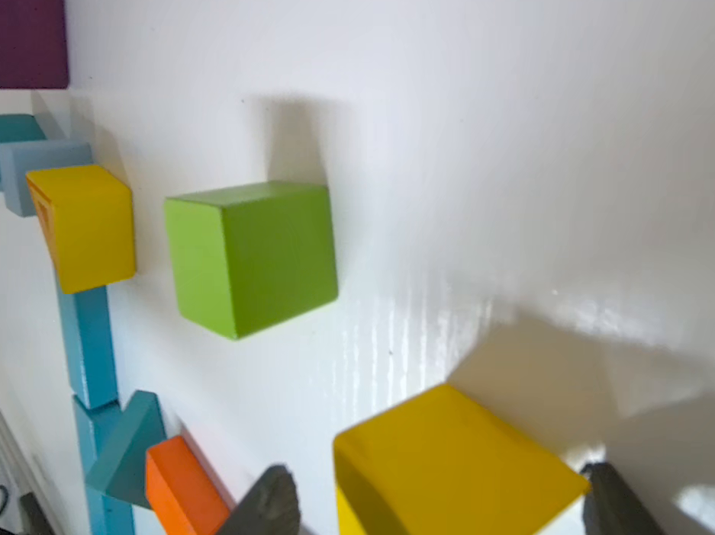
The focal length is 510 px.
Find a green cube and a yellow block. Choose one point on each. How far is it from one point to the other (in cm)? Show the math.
Green cube: pixel (251, 241), depth ≈ 11.6 cm
Yellow block: pixel (83, 200), depth ≈ 20.4 cm
Offset across the image ≈ 9.9 cm
Depth offset = 20.4 − 11.6 = 8.8 cm
Total distance = √(offset across the image² + depth offset²) = √(9.9² + 8.8²) = 13.2 cm
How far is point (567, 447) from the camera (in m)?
0.10
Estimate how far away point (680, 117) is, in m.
0.08
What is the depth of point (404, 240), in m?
0.12
